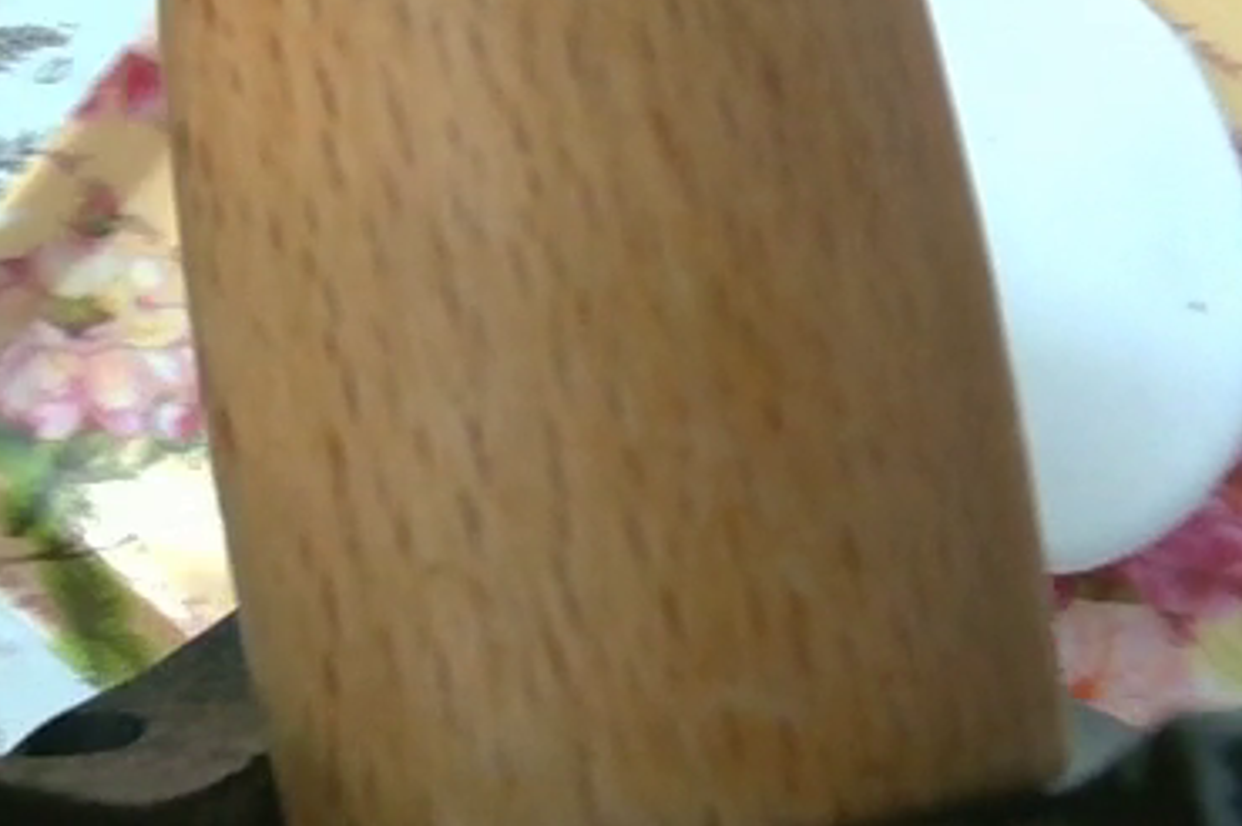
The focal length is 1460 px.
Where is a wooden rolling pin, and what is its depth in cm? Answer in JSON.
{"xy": [609, 360], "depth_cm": 6.6}
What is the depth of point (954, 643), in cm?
6.6
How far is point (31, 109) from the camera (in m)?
0.238
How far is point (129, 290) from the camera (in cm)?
23.3
